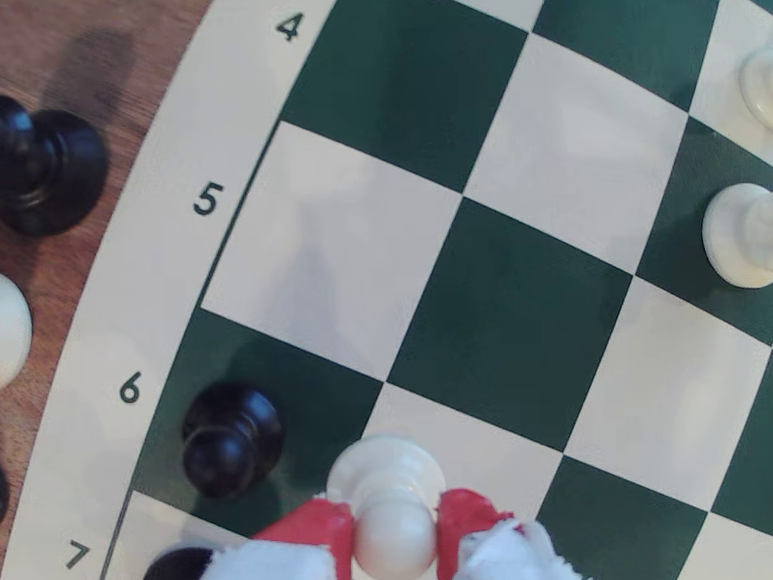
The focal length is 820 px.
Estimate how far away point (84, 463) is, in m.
0.147
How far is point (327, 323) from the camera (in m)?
0.147
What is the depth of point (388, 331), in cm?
14.8
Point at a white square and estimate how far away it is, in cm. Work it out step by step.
Pixel: (342, 223)
Opposite edges: (293, 344), (370, 157)
Span in the image = sqrt((370 - 293)**2 + (344 - 157)**2) = 202 px
Real span ~ 3.7 cm
Distance = focal length * real span / span in the image = 820 * 3.7 / 202 = 15.0 cm
